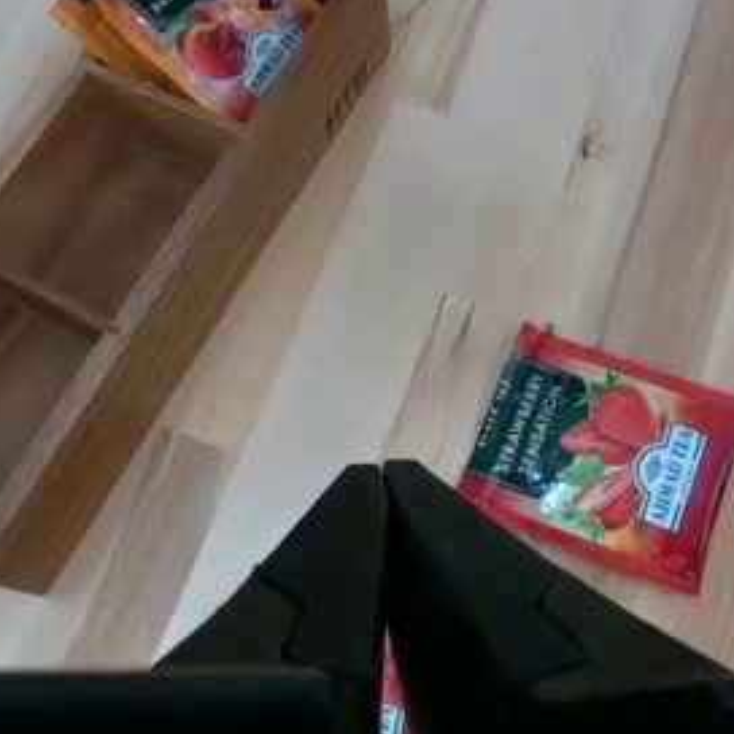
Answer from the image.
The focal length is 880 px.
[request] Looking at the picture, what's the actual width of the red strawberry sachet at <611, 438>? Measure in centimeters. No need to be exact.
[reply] 7 cm.
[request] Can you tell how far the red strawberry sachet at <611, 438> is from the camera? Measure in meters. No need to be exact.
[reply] 0.27 m.
